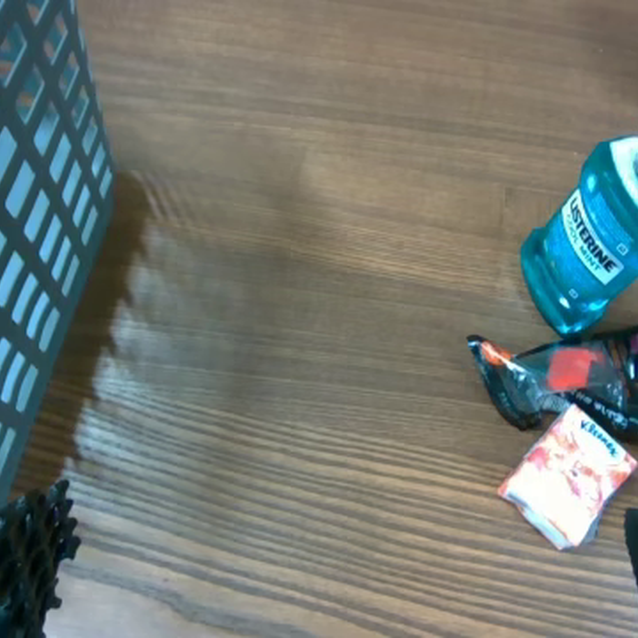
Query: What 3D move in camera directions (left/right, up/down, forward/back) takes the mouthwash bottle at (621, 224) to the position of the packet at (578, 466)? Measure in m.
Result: left by 0.011 m, down by 0.142 m, forward by 0.032 m
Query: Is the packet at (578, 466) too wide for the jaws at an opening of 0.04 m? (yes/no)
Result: yes
